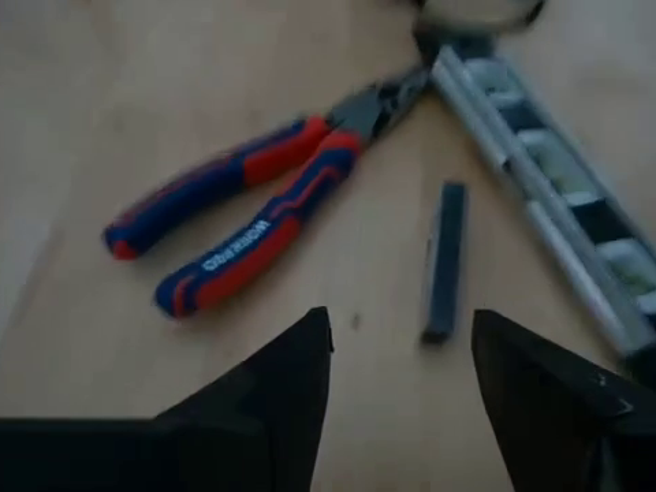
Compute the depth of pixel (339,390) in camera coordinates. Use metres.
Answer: approx. 0.167 metres
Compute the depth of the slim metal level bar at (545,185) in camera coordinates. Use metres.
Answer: approx. 0.184 metres
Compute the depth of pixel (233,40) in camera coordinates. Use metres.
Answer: approx. 0.268 metres
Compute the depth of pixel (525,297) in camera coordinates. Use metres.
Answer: approx. 0.181 metres
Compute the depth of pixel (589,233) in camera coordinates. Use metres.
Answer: approx. 0.172 metres
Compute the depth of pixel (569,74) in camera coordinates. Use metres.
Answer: approx. 0.244 metres
